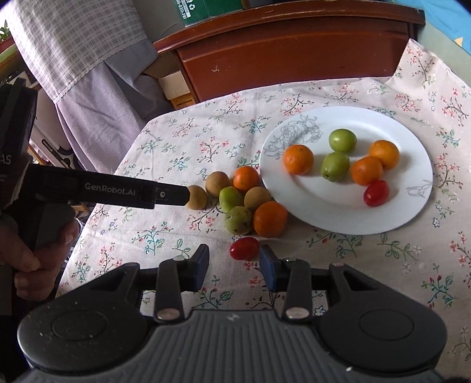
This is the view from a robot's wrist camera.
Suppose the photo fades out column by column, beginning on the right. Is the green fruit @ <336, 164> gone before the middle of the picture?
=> yes
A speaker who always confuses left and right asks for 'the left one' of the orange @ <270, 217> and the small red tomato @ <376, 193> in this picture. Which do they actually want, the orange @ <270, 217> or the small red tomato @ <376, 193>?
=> the small red tomato
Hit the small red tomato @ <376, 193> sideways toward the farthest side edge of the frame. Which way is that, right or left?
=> left
